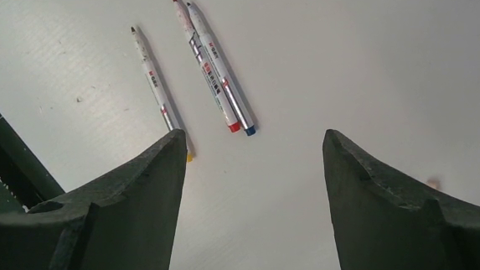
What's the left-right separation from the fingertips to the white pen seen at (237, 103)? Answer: 0.7 inches to the left
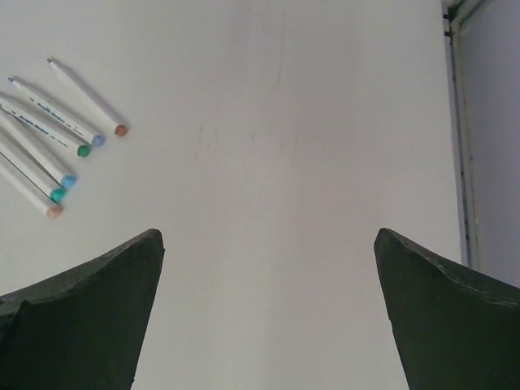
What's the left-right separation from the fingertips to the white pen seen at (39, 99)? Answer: 9.0 inches to the left
